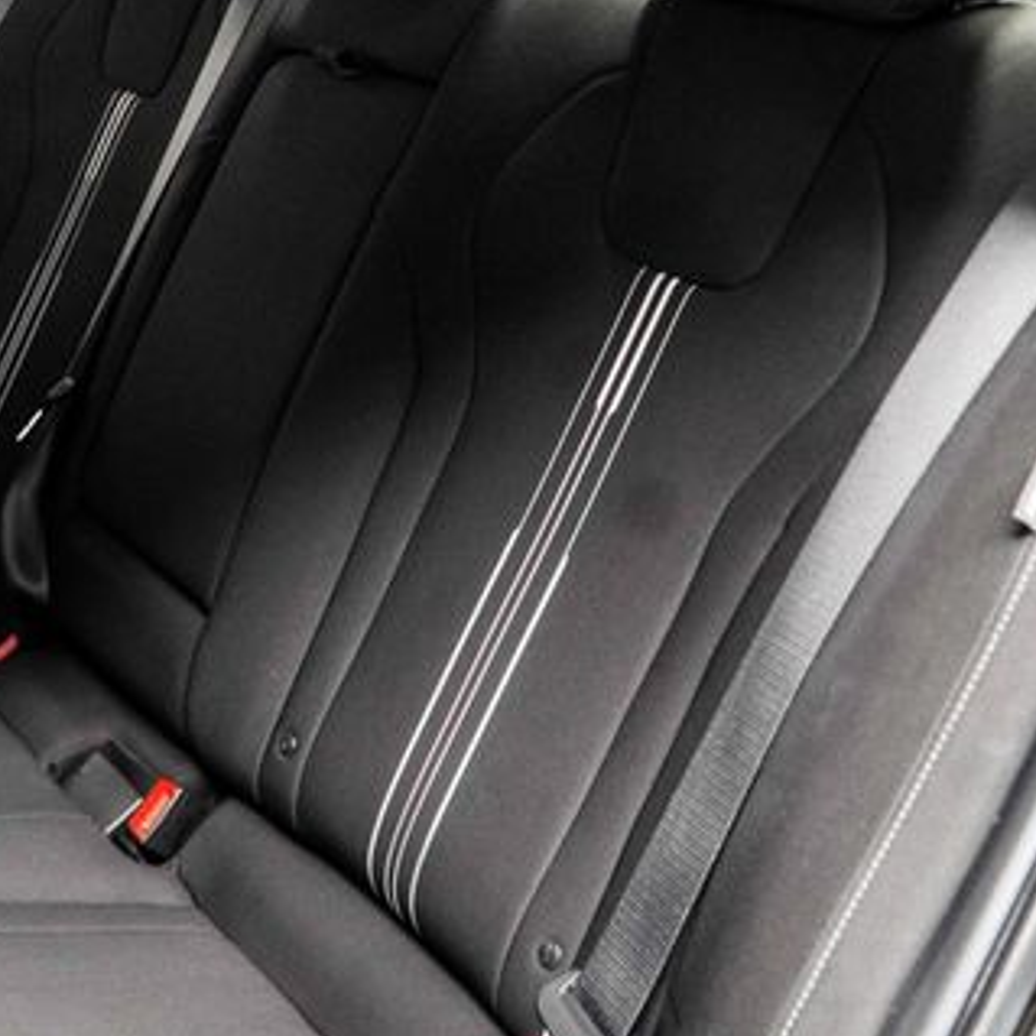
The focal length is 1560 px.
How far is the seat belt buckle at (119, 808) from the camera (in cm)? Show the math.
Endpoints: (55, 762), (180, 845)
Actual size ≈ 10.8 cm
Size in pixels = √((180 - 55)² + (845 - 762)²) = 150 px
Distance = focal length × actual size / size in pixels = 1560 × 10.8 / 150 = 112.3 cm
